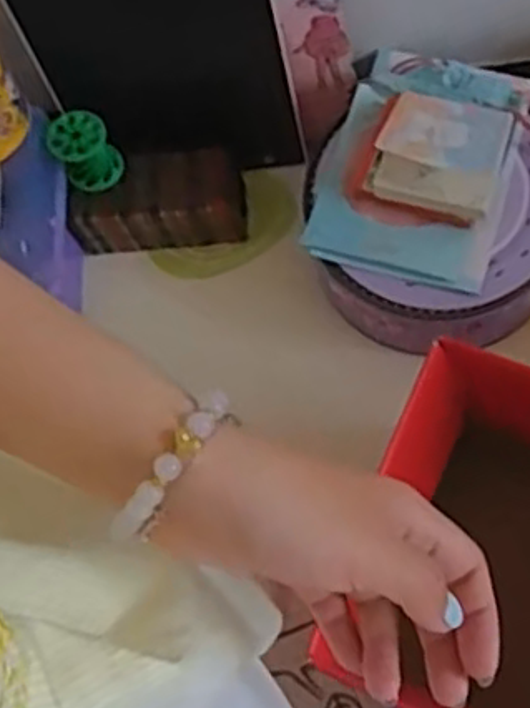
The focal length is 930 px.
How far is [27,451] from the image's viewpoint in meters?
0.31

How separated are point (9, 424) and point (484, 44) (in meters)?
0.58

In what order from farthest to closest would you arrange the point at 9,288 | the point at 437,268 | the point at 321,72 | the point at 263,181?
the point at 263,181 → the point at 321,72 → the point at 437,268 → the point at 9,288

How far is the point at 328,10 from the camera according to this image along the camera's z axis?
0.68m

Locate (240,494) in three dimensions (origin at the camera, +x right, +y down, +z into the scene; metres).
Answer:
(-0.007, 0.043, 0.291)

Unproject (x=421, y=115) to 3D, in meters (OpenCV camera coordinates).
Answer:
(0.115, -0.176, 0.673)

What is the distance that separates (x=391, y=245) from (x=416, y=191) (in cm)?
4.4

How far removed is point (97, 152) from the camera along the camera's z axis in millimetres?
758

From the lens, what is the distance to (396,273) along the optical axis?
686 millimetres

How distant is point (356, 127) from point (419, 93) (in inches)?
2.17

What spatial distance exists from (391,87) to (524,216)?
0.475 ft

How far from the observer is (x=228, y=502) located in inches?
11.50

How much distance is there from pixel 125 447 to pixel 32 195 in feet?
1.71

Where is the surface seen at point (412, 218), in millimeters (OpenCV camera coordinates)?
(112, -102, 692)

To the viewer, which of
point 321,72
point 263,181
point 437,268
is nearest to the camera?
point 437,268

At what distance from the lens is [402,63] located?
719mm

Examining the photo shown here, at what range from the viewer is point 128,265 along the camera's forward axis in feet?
2.72

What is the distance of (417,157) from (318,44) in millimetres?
142

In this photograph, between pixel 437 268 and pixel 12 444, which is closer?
pixel 12 444

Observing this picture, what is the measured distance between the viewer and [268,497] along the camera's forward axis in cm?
29.2

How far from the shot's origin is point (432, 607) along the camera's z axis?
31.8cm

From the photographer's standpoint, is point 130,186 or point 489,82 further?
point 130,186

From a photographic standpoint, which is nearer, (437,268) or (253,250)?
(437,268)
